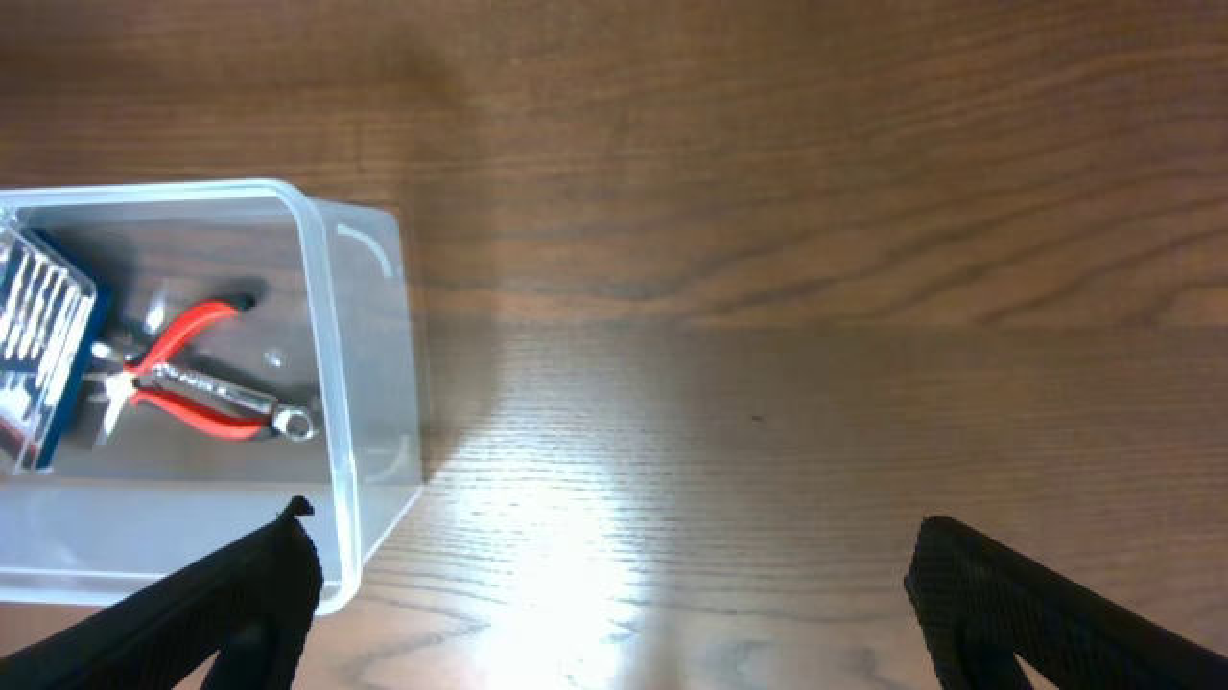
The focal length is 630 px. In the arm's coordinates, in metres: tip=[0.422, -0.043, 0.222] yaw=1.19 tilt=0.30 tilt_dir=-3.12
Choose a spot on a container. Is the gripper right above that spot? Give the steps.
Container: at (142, 501)
Spot straight below the gripper: (665, 341)
Offset right in the image ≈ -0.318 m
Offset up in the image ≈ -0.108 m
Image right, in the arm's axes = (cos(yaw), sin(yaw)) = (cos(1.19), sin(1.19)) = (0.372, 0.928)
Image up, in the arm's axes = (-sin(yaw), cos(yaw)) = (-0.928, 0.372)
Move = offset right * image right + offset up * image up = -0.318 * (0.372, 0.928) + (-0.108) * (-0.928, 0.372) = (-0.018, -0.335) m
Goal = tip + move = (0.422, -0.043) + (-0.018, -0.335) = (0.404, -0.378) m
Length of the move = sqrt((-0.018)^2 + (-0.335)^2) = 0.335 m
Lined up (within 0.02 m)? 0.335 >= 0.02, so no
